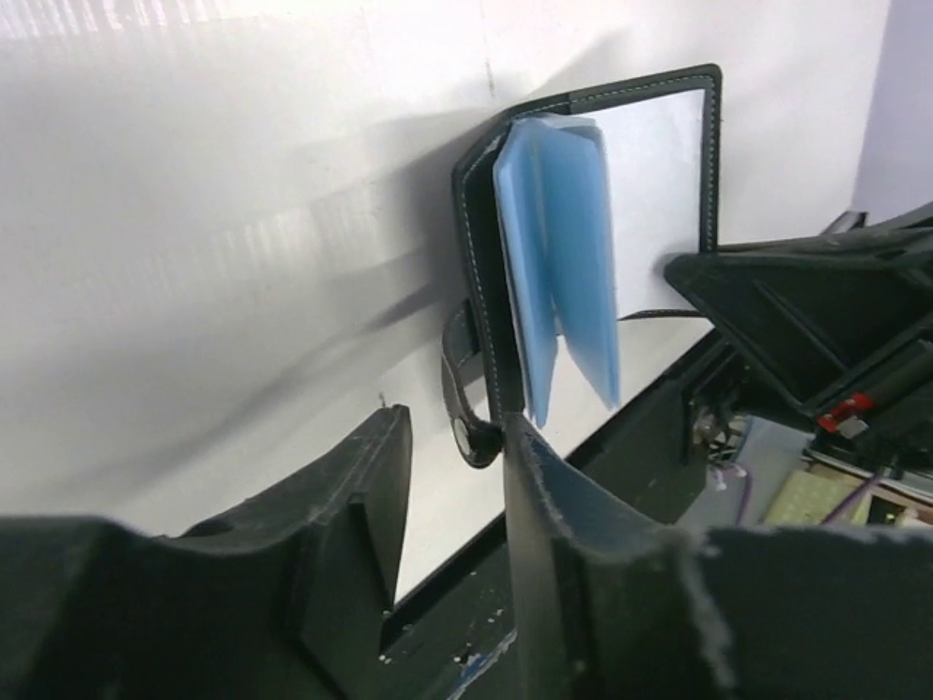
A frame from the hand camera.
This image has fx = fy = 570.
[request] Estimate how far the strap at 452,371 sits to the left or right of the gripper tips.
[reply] left by 0.3 centimetres
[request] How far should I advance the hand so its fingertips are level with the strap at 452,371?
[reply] 3.5 centimetres
